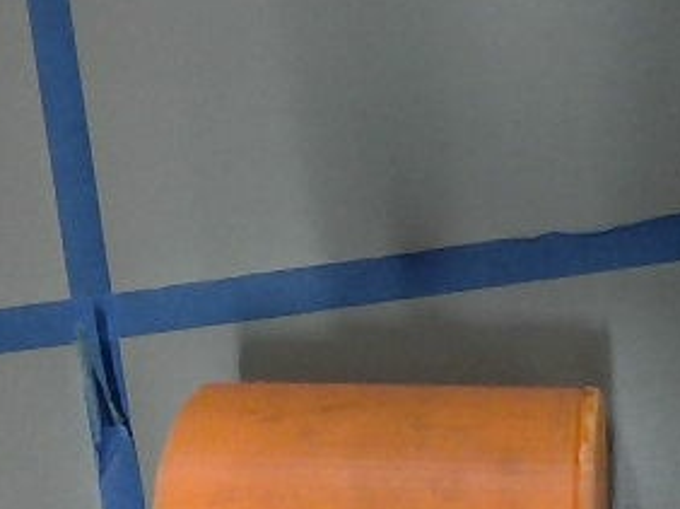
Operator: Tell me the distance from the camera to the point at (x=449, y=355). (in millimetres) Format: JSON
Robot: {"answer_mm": 241}
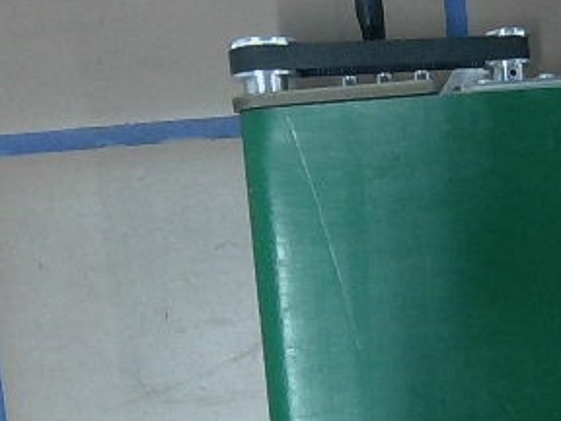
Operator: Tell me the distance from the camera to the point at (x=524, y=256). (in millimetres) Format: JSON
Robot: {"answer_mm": 351}
